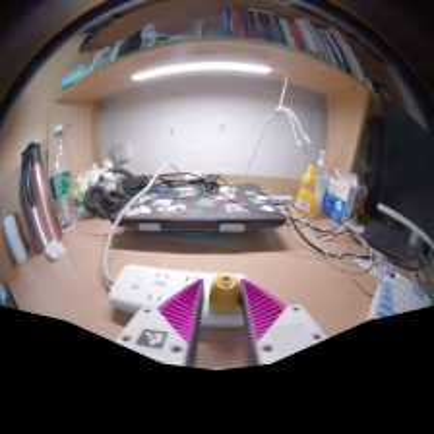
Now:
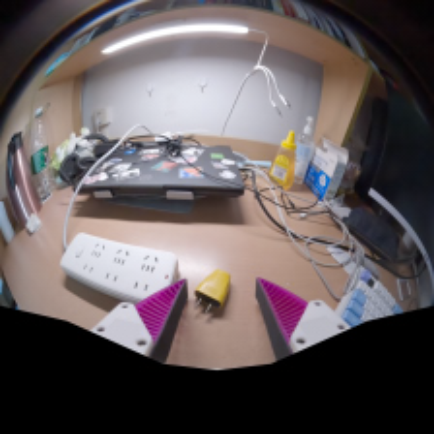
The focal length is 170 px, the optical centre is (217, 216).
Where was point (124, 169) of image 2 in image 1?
[167, 204]
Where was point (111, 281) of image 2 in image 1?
hidden
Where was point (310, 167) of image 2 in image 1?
[326, 196]
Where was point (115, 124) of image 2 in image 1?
[135, 161]
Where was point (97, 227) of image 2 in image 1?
[144, 260]
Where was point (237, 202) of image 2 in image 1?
[275, 232]
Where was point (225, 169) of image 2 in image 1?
[263, 203]
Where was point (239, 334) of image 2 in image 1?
hidden
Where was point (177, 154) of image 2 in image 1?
[216, 191]
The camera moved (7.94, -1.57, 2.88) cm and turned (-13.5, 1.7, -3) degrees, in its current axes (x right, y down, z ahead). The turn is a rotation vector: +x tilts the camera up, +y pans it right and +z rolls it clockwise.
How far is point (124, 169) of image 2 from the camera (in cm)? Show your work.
Same point in image 1: (167, 204)
Lens distortion: too large to triangulate
Estimated depth ≈ 30.8 cm
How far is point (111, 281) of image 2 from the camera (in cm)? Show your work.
Same point in image 1: hidden, so can't triangulate
Estimated depth ≈ 15.4 cm
